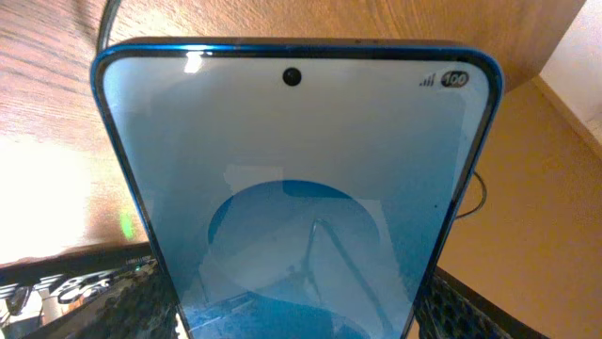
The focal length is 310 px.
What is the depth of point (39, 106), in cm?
18.4
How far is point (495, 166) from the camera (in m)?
0.724
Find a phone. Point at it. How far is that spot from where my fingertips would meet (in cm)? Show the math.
Where the fingertips would meet: at (298, 278), depth ≈ 9.5 cm
Phone: at (297, 144), depth ≈ 6.3 cm
Ahead = object depth − fingertip depth = 6.3 − 9.5 = -3.2 cm
Right of the fingertips ≈ 0.0 cm
Down from the fingertips ≈ -3.9 cm
Straight-line distance = √(ahead² + right² + down²) = √((-3.2)² + 0.0² + (-3.9)²) = 5.0 cm
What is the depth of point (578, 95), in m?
0.607
